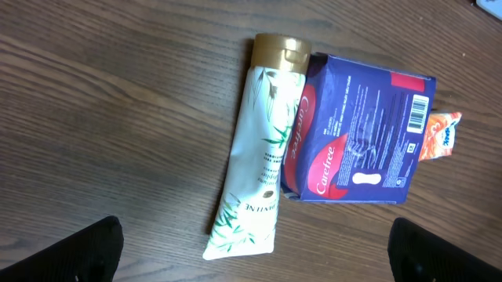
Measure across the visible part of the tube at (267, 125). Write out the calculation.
True span ≈ 20.3 cm
Edge pixels: (237, 255), (289, 36)
Span in the image = √((289 − 237)² + (255 − 36)²) = 225 px
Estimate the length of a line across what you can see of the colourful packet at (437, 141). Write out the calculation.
True span ≈ 4.9 cm
Edge pixels: (434, 157), (445, 113)
Span in the image = √((445 − 434)² + (157 − 113)²) = 45 px
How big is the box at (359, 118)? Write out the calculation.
True span ≈ 11.8 cm
Edge pixels: (341, 202), (372, 65)
Span in the image = √((372 − 341)² + (202 − 65)²) = 140 px
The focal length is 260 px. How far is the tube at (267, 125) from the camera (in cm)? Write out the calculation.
Depth = focal length × true span / span in the image = 260 × 20.3 / 225 = 23.5 cm
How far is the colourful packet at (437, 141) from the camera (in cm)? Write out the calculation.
Depth = focal length × true span / span in the image = 260 × 4.9 / 45 = 28.3 cm
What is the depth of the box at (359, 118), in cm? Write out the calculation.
Depth = focal length × true span / span in the image = 260 × 11.8 / 140 = 21.9 cm
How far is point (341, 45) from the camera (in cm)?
25.1
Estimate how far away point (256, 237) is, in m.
0.241
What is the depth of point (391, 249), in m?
0.091
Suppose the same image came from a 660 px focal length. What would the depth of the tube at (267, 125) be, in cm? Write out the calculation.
Depth = focal length × true span / span in the image = 660 × 20.3 / 225 = 59.5 cm
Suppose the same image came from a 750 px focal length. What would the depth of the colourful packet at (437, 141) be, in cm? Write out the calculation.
Depth = focal length × true span / span in the image = 750 × 4.9 / 45 = 81.7 cm
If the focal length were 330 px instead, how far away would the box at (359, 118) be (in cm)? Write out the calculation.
Depth = focal length × true span / span in the image = 330 × 11.8 / 140 = 27.8 cm
